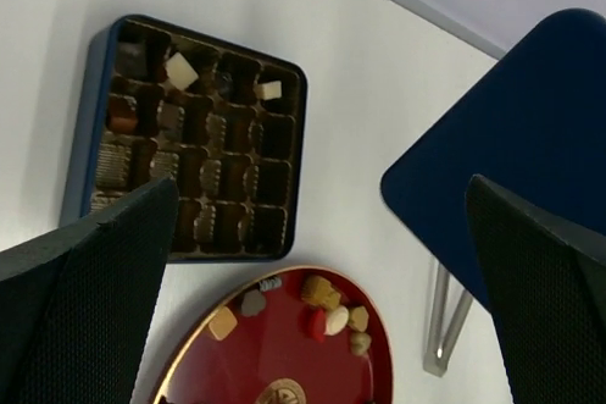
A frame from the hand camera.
Question: If a tag for the gripper must sit beside it facing away from the lid, should it go on the gripper's right or left side?
Answer: left

Question: To drag the lid toward the centre of the photo, which way should it be pulled, left or right?
Answer: left

